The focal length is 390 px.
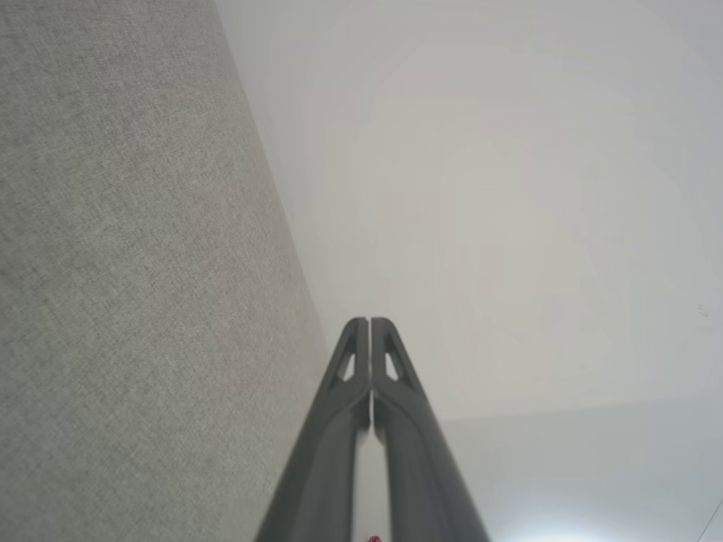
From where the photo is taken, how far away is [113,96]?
0.560 ft

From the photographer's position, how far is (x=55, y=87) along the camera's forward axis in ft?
0.472

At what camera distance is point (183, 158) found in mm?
213

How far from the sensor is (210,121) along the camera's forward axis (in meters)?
0.246

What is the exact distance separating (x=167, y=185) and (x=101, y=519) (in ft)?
0.489

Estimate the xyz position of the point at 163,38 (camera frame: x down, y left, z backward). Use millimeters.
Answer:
(-130, 111, -211)

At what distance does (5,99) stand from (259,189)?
0.181 meters

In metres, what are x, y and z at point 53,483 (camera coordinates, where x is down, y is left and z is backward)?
(0.073, 0.106, -0.131)

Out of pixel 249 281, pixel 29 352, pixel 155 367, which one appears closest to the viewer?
pixel 29 352

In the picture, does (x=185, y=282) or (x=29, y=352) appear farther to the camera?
(x=185, y=282)

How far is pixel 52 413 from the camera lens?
133 mm

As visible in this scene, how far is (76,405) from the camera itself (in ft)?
0.460

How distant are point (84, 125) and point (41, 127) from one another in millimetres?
20

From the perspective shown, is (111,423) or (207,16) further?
(207,16)

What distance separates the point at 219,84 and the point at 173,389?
202mm

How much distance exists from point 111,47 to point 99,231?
8.9 centimetres

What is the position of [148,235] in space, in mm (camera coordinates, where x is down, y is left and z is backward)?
(-17, 101, -181)

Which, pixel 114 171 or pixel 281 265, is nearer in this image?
pixel 114 171

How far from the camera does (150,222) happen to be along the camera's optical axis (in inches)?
7.22

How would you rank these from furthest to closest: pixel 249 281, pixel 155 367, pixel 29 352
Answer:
1. pixel 249 281
2. pixel 155 367
3. pixel 29 352

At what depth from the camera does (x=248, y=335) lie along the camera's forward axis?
0.253 metres

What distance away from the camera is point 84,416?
14.3cm

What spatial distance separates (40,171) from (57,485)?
0.364 feet
